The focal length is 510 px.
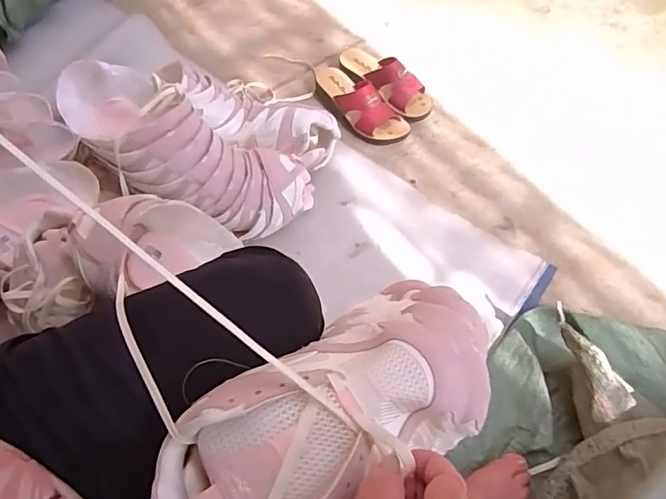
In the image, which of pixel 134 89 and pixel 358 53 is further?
pixel 358 53

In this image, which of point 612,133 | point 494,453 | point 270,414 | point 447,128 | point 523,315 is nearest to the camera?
point 270,414

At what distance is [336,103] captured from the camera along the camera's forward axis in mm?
1026

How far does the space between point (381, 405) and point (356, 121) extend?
30.03 inches

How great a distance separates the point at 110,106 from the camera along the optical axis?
76.1 cm

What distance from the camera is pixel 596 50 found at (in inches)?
49.50

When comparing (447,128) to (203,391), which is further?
(447,128)

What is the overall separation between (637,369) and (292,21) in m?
0.994

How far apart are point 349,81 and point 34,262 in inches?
28.32

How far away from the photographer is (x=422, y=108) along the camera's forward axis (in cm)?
105.4

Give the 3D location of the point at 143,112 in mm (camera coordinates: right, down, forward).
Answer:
(-284, -204, 740)

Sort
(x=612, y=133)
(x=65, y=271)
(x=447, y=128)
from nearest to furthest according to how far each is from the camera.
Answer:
1. (x=65, y=271)
2. (x=447, y=128)
3. (x=612, y=133)

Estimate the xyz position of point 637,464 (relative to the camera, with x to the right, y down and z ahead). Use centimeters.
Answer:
(37.7, 26.9, 67.6)

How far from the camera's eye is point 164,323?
382 mm

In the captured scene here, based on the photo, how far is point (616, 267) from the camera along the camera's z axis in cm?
94.3

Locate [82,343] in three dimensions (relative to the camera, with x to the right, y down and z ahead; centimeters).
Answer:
(-19.1, 7.1, 37.2)

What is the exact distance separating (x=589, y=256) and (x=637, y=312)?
4.56 inches

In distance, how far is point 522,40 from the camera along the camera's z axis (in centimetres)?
128.1

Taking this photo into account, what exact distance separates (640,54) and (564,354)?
81.4 centimetres

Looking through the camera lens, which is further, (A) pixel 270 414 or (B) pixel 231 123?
(B) pixel 231 123

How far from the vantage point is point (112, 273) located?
0.507 meters

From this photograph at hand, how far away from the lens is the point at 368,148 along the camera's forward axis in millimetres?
1027

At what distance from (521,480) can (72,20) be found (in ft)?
4.136
